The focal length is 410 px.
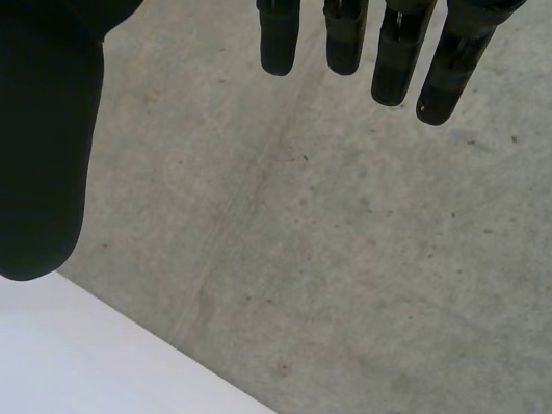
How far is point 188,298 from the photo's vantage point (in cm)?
76.6

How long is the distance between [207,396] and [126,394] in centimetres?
14.5

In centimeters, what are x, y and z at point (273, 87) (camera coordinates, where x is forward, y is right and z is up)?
(75.1, -0.4, 21.7)

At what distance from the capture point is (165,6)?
2.641ft

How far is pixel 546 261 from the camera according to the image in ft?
2.109

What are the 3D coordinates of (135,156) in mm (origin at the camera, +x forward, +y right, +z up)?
(804, -278, 100)

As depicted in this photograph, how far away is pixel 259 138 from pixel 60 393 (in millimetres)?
501

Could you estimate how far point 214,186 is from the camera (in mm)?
766

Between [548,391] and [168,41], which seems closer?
[548,391]

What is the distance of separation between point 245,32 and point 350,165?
1.045 feet

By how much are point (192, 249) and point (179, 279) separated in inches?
2.51

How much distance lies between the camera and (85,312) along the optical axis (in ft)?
2.389

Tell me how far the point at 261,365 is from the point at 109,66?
66.1 centimetres

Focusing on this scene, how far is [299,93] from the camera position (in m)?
0.739

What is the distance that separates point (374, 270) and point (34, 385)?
52.4 cm

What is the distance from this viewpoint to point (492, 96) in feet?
2.201

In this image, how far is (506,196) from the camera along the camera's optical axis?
0.659 metres

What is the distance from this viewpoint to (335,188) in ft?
2.356

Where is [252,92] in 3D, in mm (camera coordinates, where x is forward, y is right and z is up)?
(759, -45, 212)
